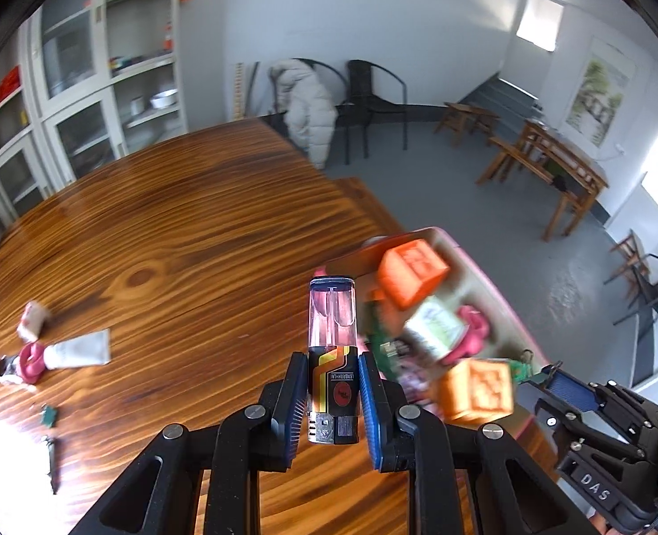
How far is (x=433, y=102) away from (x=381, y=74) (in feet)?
3.48

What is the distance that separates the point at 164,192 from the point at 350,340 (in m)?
0.46

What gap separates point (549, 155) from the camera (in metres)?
1.80

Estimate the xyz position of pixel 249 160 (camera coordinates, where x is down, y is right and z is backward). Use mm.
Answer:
(-214, -156, -497)

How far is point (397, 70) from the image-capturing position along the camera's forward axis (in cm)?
214.8

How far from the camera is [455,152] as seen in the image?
8.068 ft

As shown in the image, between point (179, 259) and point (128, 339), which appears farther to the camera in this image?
point (179, 259)

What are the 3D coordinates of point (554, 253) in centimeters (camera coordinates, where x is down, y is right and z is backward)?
(-15.8, 184.3, -169.1)

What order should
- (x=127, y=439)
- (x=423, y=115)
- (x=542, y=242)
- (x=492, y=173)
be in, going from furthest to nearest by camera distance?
1. (x=423, y=115)
2. (x=492, y=173)
3. (x=542, y=242)
4. (x=127, y=439)

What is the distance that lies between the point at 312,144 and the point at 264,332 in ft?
5.36

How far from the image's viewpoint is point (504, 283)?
4.615 feet

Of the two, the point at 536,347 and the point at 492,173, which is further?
the point at 492,173

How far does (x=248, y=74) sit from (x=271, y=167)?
1.58 m

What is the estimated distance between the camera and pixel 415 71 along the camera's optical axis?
2241 millimetres

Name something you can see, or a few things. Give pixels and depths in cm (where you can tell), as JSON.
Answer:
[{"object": "thin dark strip", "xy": [51, 463]}, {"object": "pink hair tie", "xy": [33, 361]}, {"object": "white tube", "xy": [79, 352]}, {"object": "lighter", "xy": [333, 354], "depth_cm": 11.7}, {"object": "small pale packet", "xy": [33, 323]}]

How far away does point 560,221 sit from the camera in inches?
81.10

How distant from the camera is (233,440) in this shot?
0.06m

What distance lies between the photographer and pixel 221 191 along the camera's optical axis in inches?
16.74
